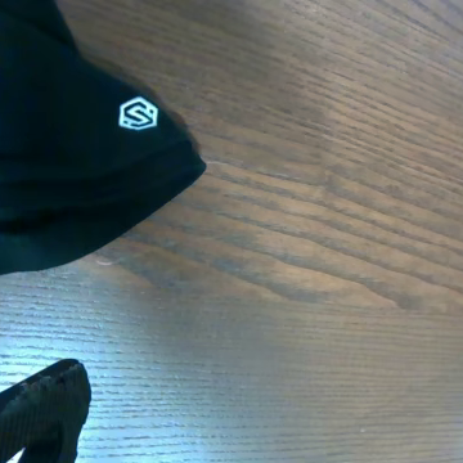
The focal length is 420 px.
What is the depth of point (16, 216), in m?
0.175
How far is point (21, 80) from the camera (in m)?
0.175
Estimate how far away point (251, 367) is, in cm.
24.0
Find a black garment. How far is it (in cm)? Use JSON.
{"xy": [3, 207], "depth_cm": 17.0}
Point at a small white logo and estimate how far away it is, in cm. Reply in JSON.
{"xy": [136, 111], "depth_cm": 19.8}
